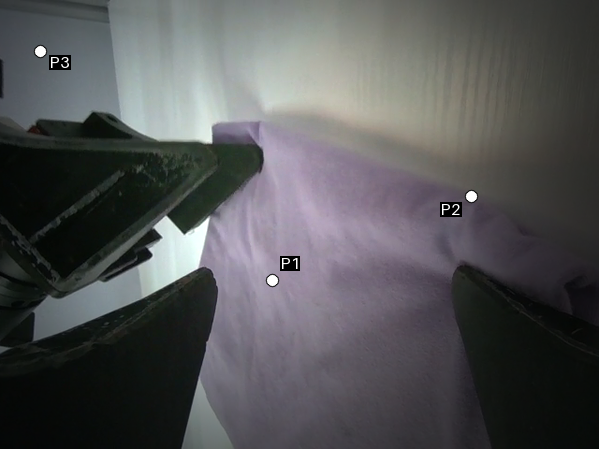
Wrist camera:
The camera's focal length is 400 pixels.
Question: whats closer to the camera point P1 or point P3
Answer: point P1

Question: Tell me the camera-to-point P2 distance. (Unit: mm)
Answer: approx. 140 millimetres

